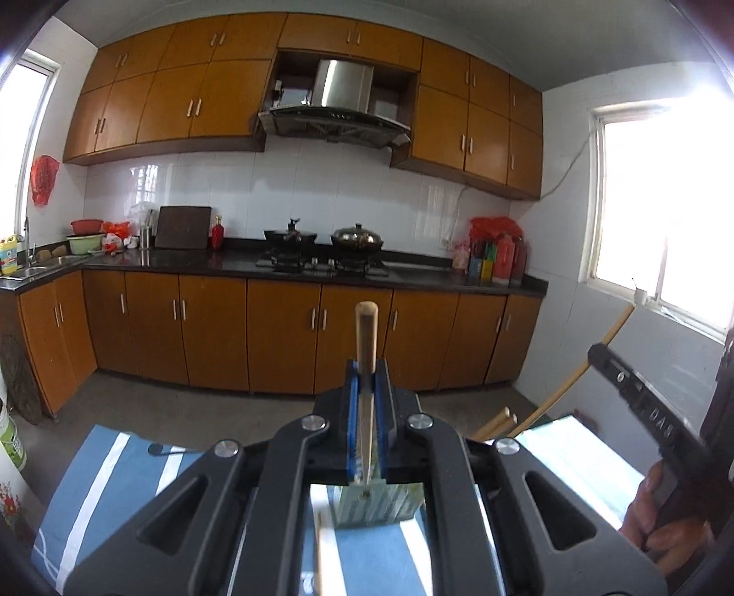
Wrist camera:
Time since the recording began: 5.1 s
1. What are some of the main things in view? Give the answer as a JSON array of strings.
["cabinets", "range hood", "stove", "pans with lids", "countertop", "sink", "windows", "striped tablecloth", "wooden sticks", "utensil holder", "gripper", "hand"]
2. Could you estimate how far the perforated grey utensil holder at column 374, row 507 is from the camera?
About 0.30 meters.
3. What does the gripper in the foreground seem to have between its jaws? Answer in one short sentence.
It seems to have an upright wooden stick between its jaws.
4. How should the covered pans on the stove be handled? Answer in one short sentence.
Treat them as possibly hot, and keep them level so that the lids don't slide off.
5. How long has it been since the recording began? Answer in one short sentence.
It has been 5.1 s since the recording began.
